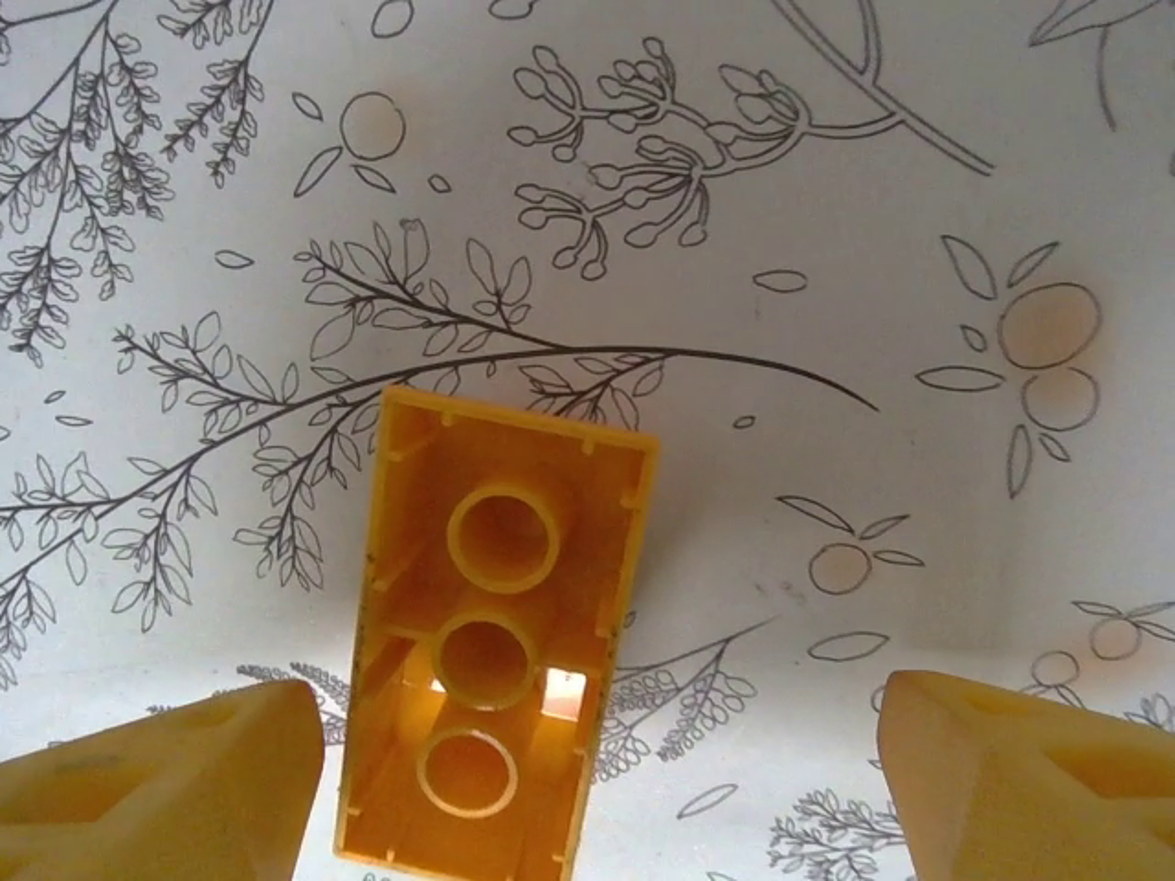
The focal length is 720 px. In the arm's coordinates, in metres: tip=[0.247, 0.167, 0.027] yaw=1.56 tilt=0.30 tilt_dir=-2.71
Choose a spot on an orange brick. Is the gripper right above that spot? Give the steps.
Orange brick: pixel (492, 652)
Where the gripper would land: (601, 713)
Error right in the picture: about -0.013 m
Error up in the picture: about 0.008 m
Picture right, in the arm's axes = (cos(yaw), sin(yaw)) = (cos(1.56), sin(1.56)) = (0.011, 1.000)
Picture up, in the arm's axes = (-sin(yaw), cos(yaw)) = (-1.000, 0.011)
Move = error right * picture right + error up * picture up = -0.013 * (0.011, 1.000) + 0.008 * (-1.000, 0.011) = (-0.008, -0.013) m
New position = tip + move = (0.247, 0.167) + (-0.008, -0.013) = (0.239, 0.154) m
Distance to move = sqrt((-0.008)^2 + (-0.013)^2) = 0.015 m
Lined up (within 0.02 m)? 0.015 < 0.02, so yes
